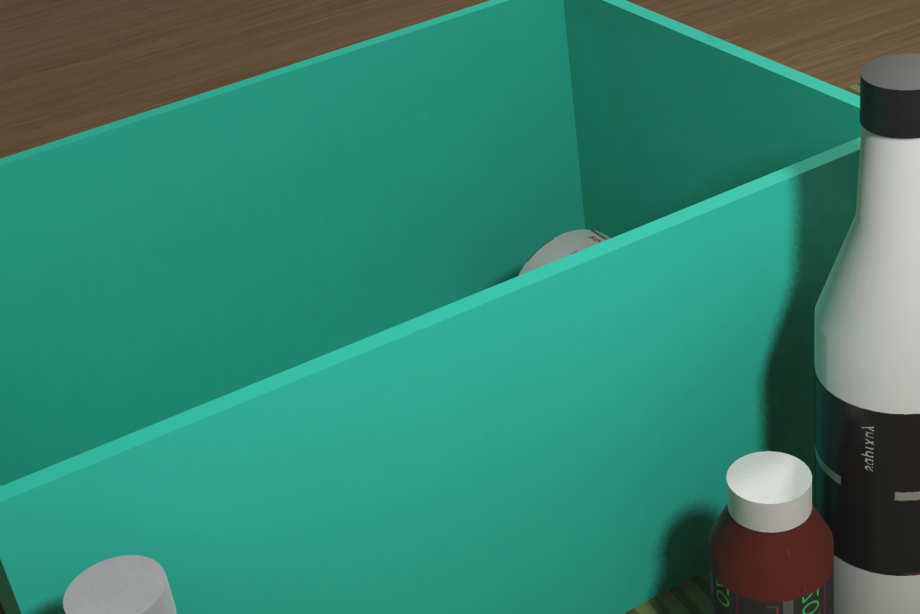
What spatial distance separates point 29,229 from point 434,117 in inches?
8.46

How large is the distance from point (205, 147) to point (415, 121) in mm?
115

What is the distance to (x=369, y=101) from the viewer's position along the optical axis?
743 millimetres

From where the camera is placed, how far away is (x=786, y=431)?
61.4cm

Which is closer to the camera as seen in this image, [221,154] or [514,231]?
[221,154]

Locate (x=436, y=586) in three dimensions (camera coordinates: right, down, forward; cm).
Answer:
(-0.9, 10.5, 55.0)

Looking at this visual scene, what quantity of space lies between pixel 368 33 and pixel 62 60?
804 mm

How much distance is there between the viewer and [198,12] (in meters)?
3.962

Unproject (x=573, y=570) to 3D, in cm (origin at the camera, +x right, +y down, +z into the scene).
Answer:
(4.5, 10.5, 58.4)

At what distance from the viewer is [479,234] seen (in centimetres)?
81.3

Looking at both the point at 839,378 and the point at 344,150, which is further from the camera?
the point at 344,150

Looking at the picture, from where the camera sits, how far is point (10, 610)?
569 millimetres

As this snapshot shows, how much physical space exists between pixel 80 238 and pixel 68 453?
116 millimetres

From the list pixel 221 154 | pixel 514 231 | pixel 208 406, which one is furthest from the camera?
pixel 514 231

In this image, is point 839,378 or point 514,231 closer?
point 839,378

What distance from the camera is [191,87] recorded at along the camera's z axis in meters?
3.501

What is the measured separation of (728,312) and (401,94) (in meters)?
0.253

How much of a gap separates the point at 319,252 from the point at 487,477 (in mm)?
257

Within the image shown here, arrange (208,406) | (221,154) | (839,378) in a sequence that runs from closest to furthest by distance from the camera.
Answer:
(208,406) < (839,378) < (221,154)

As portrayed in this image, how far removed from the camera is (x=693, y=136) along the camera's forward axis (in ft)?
2.344

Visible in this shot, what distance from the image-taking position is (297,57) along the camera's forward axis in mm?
3580

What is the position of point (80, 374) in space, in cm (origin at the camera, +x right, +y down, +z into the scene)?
(-18.8, 3.4, 72.5)

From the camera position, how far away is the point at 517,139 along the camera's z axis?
799mm
